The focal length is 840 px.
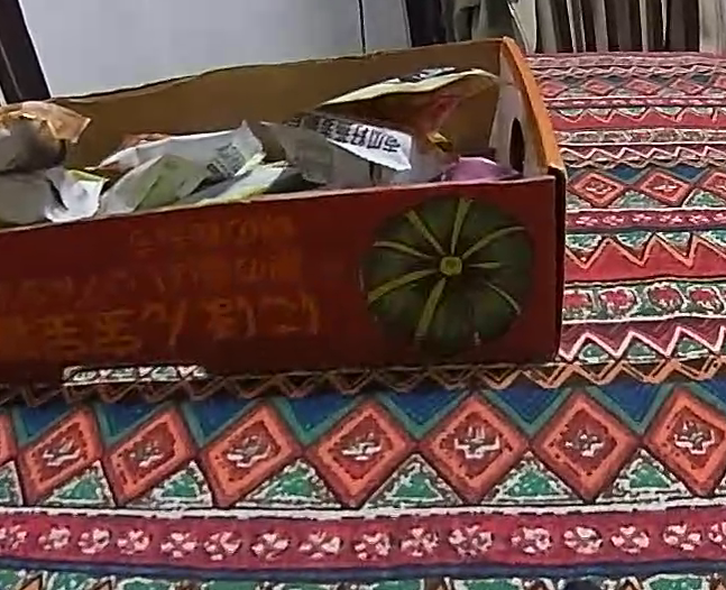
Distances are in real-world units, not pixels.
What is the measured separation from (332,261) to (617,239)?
0.161m

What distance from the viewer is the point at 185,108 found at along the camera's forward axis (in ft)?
1.603

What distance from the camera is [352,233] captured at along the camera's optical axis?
0.275 m

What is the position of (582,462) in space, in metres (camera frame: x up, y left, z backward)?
(-0.050, -0.068, -0.245)

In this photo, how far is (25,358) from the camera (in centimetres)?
31.5

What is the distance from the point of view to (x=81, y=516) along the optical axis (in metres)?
0.248

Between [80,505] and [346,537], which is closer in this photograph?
[346,537]

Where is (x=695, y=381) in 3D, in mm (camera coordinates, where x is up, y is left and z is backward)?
(-28, -116, -273)

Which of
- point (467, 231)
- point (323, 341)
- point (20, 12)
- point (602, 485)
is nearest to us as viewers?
point (602, 485)

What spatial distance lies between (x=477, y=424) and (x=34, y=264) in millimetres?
168

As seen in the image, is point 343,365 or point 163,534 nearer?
point 163,534

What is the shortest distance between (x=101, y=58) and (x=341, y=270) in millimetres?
1513

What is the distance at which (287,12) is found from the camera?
6.396 ft

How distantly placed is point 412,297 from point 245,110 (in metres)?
0.243

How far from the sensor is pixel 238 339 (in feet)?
0.989

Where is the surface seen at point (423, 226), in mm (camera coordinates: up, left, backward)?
(23, -20, -271)

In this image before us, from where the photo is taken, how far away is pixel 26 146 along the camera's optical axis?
1.108 ft

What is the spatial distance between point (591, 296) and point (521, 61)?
0.450ft

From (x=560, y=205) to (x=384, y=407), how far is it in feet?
0.295

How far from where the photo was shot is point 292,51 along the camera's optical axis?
1.993 meters

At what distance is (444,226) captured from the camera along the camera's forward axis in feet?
0.889

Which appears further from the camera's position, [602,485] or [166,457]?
[166,457]

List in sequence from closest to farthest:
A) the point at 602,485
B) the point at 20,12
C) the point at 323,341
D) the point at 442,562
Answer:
the point at 442,562, the point at 602,485, the point at 323,341, the point at 20,12
